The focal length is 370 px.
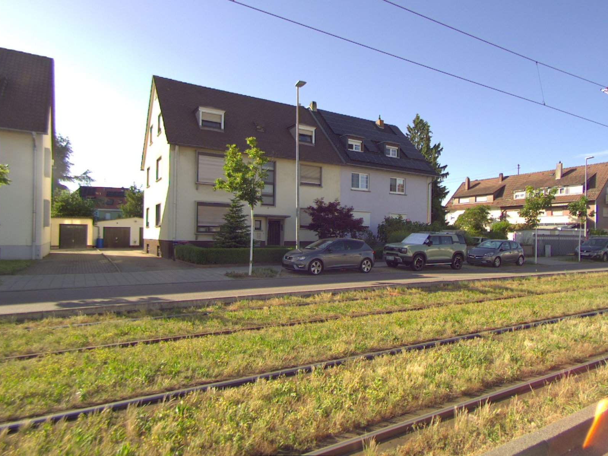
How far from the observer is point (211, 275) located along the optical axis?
512 inches

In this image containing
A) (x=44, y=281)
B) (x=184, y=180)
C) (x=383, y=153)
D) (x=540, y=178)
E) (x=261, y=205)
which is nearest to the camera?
(x=44, y=281)

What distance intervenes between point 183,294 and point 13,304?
3.33 meters

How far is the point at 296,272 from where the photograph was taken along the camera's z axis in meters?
14.8

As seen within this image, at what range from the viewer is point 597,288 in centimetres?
1088

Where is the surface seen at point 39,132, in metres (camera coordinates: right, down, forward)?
(-13.09, -4.56, 18.26)

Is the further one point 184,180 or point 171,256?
point 184,180

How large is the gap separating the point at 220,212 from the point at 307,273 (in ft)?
33.0

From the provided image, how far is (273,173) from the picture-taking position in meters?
24.9

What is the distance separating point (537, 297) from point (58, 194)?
1674 inches

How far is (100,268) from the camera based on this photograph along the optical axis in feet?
48.2

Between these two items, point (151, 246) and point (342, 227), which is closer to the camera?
point (342, 227)

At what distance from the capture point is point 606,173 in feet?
172

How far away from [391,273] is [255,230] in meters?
11.4

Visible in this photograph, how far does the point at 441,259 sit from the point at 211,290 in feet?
42.5

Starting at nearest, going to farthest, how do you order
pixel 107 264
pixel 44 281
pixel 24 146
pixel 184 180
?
pixel 44 281, pixel 107 264, pixel 24 146, pixel 184 180

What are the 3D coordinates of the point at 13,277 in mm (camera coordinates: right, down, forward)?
(-9106, 1482, 11526)

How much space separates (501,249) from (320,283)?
1475 centimetres

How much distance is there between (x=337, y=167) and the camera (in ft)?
90.8

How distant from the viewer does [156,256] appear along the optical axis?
20.9 meters

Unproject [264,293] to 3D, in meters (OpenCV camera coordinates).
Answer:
(-0.93, 1.47, 8.78)

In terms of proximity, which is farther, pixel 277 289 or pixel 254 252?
pixel 254 252

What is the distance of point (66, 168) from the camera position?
47.5 m
